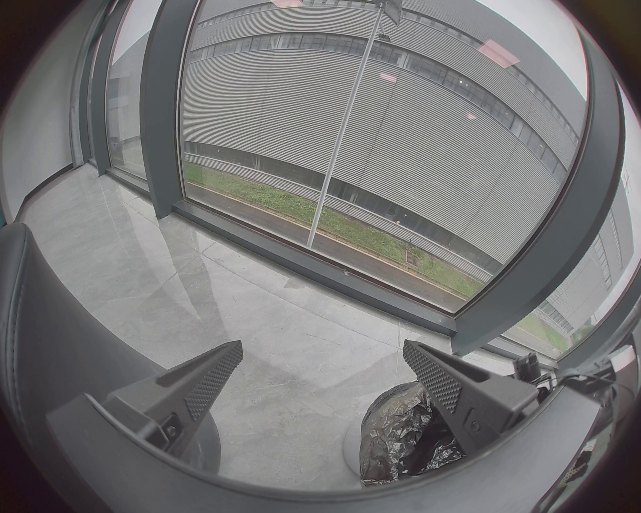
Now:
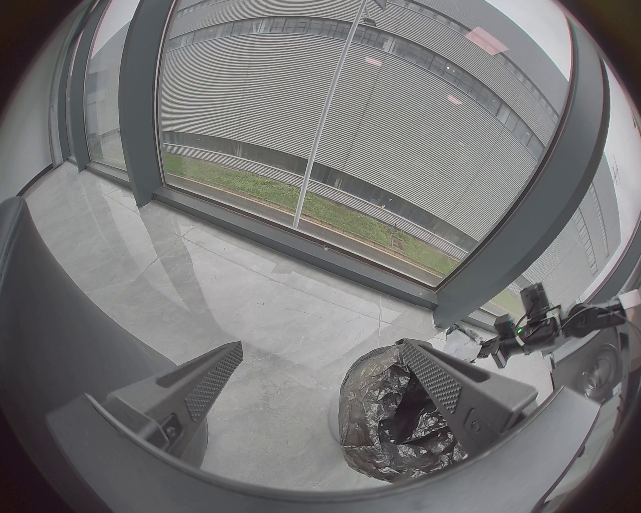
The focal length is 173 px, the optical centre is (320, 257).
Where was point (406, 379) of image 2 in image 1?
[427, 417]
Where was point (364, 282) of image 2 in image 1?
[383, 307]
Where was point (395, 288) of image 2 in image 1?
[414, 314]
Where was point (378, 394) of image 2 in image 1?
[400, 433]
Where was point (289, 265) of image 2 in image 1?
[308, 288]
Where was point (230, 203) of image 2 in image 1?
[250, 222]
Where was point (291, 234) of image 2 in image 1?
[310, 256]
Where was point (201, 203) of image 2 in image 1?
[221, 219]
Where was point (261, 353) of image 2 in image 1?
[278, 379]
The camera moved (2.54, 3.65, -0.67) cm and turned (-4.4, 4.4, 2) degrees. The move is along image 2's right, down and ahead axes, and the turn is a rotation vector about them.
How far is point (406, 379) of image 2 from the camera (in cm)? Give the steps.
Same point in image 1: (427, 417)
Lens distortion: too large to triangulate
Depth: about 20.3 cm
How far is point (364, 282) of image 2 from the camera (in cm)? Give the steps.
Same point in image 1: (383, 307)
Lens distortion: small
With the camera's turn undone = (383, 307) rotated by (4.4, -4.4, -2) degrees = (369, 290)
Disparity in y = 290 - 282 = 8 px, too small to triangulate
Depth: about 63.3 cm
